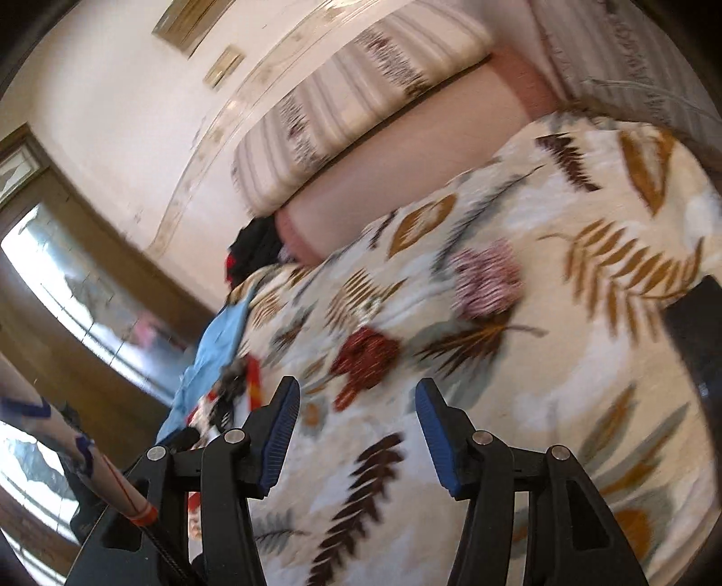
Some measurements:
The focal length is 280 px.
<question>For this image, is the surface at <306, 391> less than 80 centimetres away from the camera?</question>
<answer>yes</answer>
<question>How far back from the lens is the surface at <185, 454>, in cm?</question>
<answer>The surface at <185, 454> sits about 6.8 centimetres away.</answer>
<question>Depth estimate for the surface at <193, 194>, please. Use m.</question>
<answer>I'd say 0.982 metres.</answer>
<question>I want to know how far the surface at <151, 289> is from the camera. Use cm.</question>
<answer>About 117.3 centimetres from the camera.</answer>
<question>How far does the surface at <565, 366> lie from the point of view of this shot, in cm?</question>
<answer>Looks like 16.1 centimetres.</answer>
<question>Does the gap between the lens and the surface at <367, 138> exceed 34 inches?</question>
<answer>no</answer>
